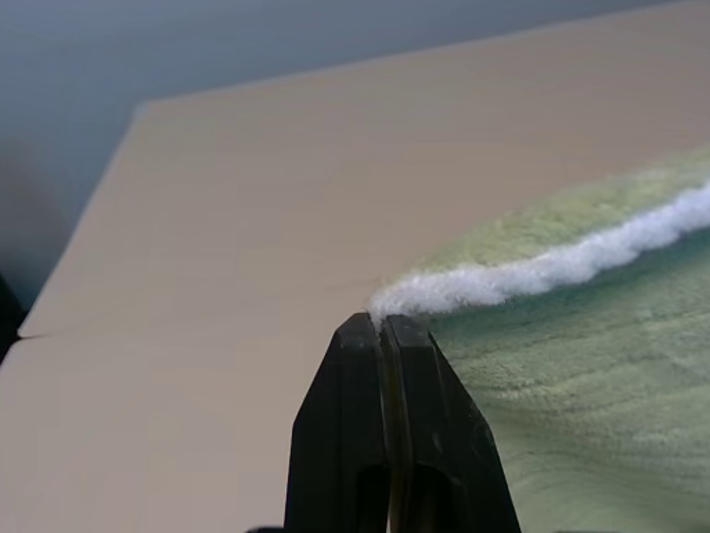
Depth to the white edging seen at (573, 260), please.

About 5.3 in

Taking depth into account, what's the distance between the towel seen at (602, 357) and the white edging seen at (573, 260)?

About 1.6 in

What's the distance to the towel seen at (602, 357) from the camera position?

About 6.3 in

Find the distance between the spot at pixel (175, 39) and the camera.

About 46.9 in

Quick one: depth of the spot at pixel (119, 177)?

About 26.7 in

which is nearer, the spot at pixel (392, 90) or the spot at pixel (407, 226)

The spot at pixel (407, 226)

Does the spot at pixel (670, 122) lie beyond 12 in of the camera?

Yes

